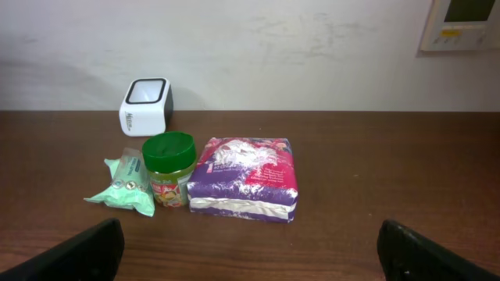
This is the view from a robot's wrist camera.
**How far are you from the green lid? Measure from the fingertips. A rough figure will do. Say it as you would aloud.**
Twenty-three centimetres.

